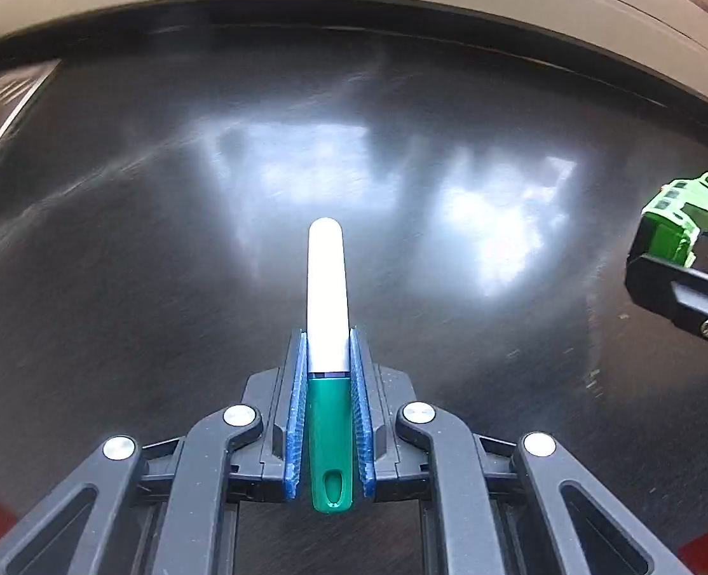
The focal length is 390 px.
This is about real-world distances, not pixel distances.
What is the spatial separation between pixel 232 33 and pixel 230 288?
26.6 centimetres

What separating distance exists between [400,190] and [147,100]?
0.217 metres

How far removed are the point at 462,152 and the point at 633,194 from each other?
0.159 m

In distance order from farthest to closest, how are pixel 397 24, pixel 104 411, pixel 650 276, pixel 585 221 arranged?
pixel 397 24 > pixel 585 221 > pixel 104 411 > pixel 650 276

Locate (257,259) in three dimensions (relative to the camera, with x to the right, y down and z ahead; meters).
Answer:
(-0.052, -0.015, 0.205)

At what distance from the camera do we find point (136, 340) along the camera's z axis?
0.180m

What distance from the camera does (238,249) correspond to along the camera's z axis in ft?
0.679

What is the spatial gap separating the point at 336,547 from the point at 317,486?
69mm

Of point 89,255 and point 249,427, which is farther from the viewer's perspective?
point 89,255

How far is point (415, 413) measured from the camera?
80 millimetres

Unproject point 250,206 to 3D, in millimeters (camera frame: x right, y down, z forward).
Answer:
(-61, -47, 219)

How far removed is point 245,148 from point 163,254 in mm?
90

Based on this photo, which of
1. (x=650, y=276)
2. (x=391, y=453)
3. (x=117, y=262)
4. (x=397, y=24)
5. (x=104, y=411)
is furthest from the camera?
(x=397, y=24)

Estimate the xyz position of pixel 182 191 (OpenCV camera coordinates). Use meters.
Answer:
(-0.107, -0.059, 0.220)

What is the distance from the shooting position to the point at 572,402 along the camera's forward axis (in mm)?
183

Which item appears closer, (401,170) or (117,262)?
(117,262)

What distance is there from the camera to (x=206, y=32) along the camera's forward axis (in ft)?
0.979

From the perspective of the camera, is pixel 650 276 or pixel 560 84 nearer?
pixel 650 276

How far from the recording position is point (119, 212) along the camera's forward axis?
0.211m

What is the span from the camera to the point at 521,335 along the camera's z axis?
19.7 centimetres

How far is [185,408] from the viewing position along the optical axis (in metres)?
0.170

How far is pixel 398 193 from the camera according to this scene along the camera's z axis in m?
0.230

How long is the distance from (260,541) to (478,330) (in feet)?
0.491
